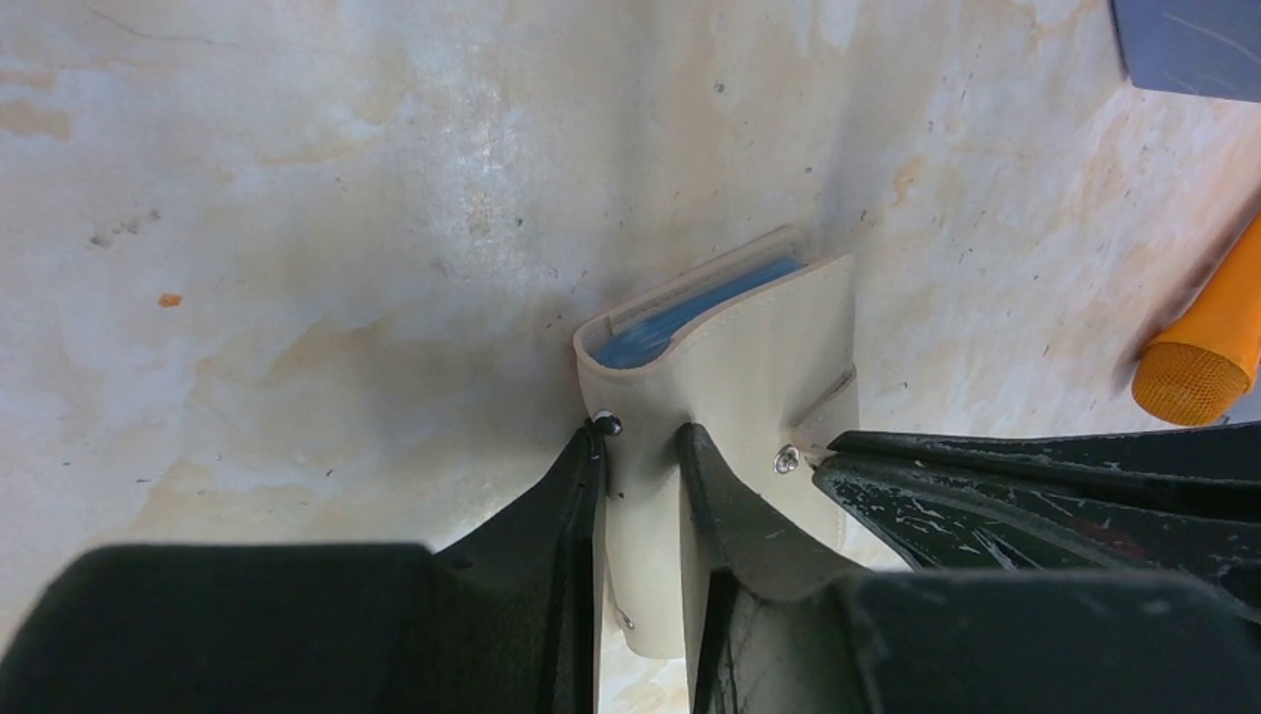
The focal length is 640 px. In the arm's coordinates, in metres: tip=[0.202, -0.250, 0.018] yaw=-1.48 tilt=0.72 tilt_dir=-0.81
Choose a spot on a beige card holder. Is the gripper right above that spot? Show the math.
Beige card holder: at (750, 375)
Spot straight below the gripper: (641, 440)
Offset right in the picture ≈ 0.026 m
Offset up in the picture ≈ 0.013 m
Picture right, in the arm's axes = (cos(yaw), sin(yaw)) = (cos(-1.48), sin(-1.48)) = (0.091, -0.996)
Picture up, in the arm's axes = (-sin(yaw), cos(yaw)) = (0.996, 0.091)
Move = offset right × picture right + offset up × picture up = 0.026 × (0.091, -0.996) + 0.013 × (0.996, 0.091) = (0.015, -0.025) m
Target = tip + move = (0.202, -0.250) + (0.015, -0.025) = (0.217, -0.275) m
Length of the move = √(0.015² + (-0.025)²) = 0.029 m
Lined up (within 0.02 m)? 0.029 ≥ 0.02, so no
